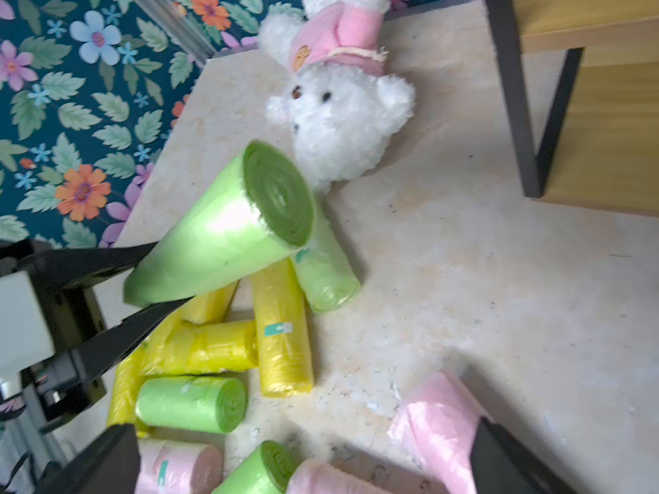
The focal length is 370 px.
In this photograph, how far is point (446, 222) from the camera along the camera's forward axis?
36.6 cm

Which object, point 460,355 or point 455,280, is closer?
point 460,355

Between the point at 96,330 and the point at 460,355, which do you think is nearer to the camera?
the point at 96,330

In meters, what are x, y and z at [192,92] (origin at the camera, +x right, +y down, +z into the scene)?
(-0.317, -0.334, 0.821)

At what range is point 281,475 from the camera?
323mm

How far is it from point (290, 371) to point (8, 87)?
65.1 cm

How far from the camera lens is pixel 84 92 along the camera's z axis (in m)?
0.650

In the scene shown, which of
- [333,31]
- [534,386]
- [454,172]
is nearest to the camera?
[534,386]

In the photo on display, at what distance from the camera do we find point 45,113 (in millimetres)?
609

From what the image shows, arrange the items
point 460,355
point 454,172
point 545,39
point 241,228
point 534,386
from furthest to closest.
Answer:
1. point 454,172
2. point 460,355
3. point 534,386
4. point 545,39
5. point 241,228

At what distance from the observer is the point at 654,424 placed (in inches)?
9.86

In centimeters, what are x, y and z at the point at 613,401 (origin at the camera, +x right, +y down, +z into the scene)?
(18.2, 9.3, 26.3)

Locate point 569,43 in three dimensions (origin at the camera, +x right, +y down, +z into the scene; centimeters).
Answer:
(11.1, -8.9, 18.2)

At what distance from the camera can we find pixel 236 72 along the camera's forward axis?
690mm

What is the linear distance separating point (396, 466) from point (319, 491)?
0.067 m

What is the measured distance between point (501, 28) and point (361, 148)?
0.198m

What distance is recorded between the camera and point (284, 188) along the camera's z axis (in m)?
0.163

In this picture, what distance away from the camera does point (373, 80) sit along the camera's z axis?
0.377 meters

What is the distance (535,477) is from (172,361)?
41.7 centimetres

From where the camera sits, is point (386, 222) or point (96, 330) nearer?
point (96, 330)

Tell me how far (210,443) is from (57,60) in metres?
0.655

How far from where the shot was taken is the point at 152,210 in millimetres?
663

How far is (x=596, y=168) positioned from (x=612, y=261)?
7.0 cm
